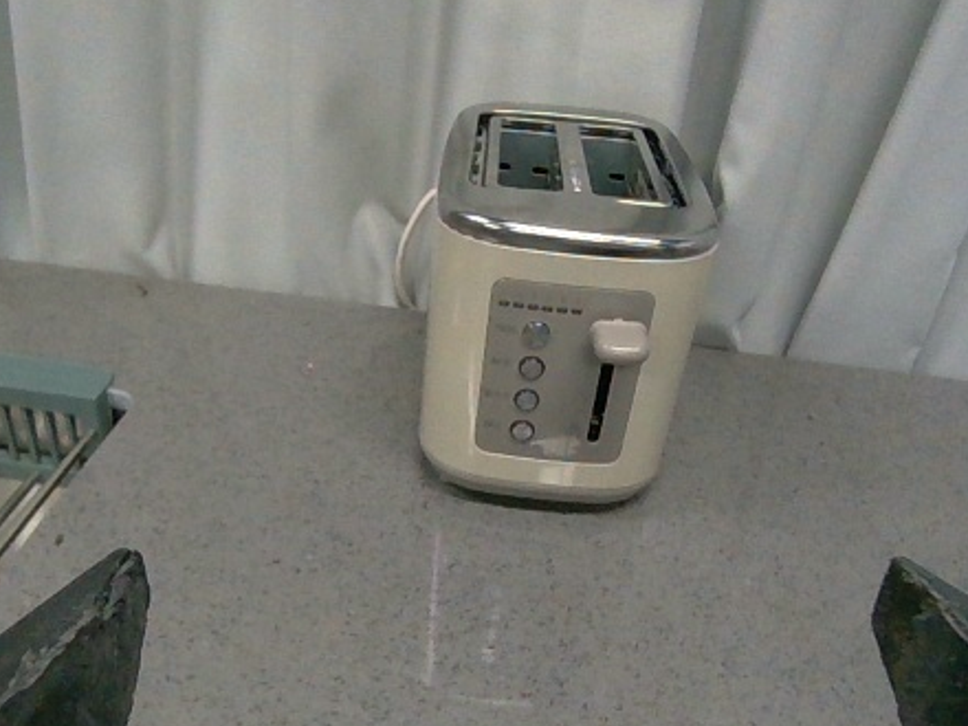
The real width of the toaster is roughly 5.5 inches.
